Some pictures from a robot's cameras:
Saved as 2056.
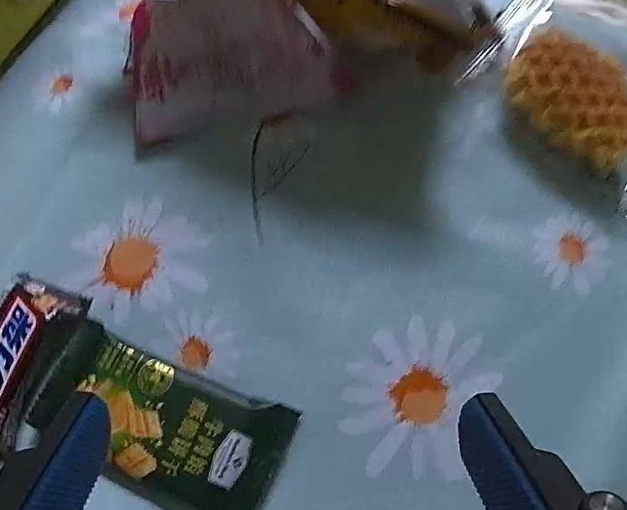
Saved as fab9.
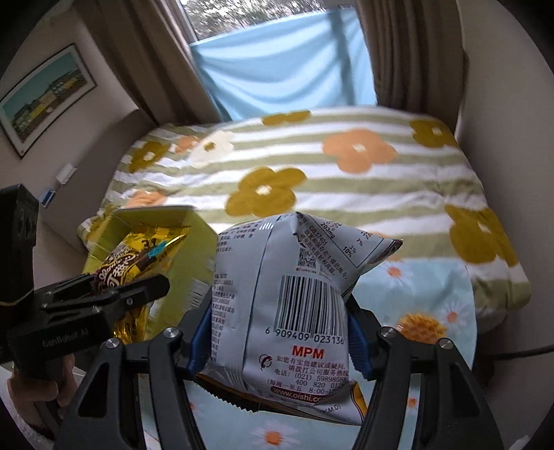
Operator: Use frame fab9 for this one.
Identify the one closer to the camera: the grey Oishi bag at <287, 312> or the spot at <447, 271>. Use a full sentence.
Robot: Between the grey Oishi bag at <287, 312> and the spot at <447, 271>, the one that comes first in depth is the grey Oishi bag at <287, 312>.
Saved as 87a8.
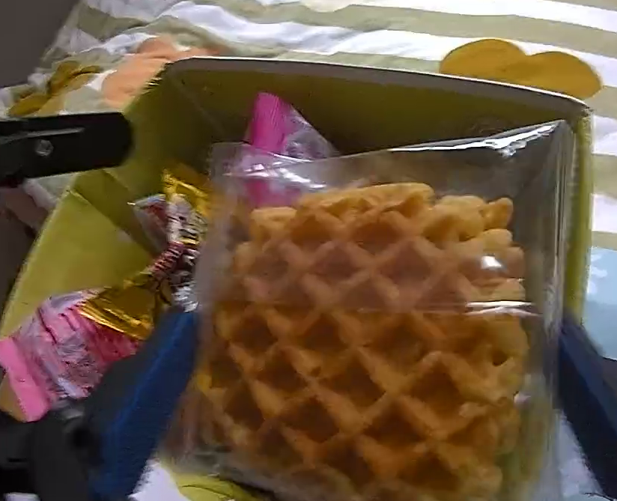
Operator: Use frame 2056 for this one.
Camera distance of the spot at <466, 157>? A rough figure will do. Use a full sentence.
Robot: Seen from the camera, the spot at <466, 157> lies at a depth of 24 cm.
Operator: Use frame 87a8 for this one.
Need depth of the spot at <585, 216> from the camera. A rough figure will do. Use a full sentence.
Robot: The spot at <585, 216> sits 17 cm from the camera.
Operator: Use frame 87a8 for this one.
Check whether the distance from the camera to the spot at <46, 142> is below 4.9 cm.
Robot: no
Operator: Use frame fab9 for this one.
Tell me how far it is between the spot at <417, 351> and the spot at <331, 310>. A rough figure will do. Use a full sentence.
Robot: From the spot at <417, 351> to the spot at <331, 310> it is 4 cm.
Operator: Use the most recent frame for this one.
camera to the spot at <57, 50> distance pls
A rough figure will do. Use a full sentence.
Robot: As far as I can tell, the spot at <57, 50> is 95 cm from the camera.
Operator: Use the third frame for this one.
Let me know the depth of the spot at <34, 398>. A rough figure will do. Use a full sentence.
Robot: The estimated depth of the spot at <34, 398> from the camera is 21 cm.
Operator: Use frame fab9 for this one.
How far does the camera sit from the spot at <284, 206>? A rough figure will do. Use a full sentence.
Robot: Along the camera's viewing axis, the spot at <284, 206> is 68 cm out.
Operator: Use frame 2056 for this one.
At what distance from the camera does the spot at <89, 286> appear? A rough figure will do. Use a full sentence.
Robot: The distance from the camera to the spot at <89, 286> is 21 cm.
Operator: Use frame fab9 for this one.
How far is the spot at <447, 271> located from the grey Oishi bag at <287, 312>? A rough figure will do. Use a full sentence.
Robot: The spot at <447, 271> and the grey Oishi bag at <287, 312> are 33 cm apart.
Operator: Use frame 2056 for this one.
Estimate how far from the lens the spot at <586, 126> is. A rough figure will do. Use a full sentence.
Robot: Relative to the camera, the spot at <586, 126> sits at a depth of 22 cm.
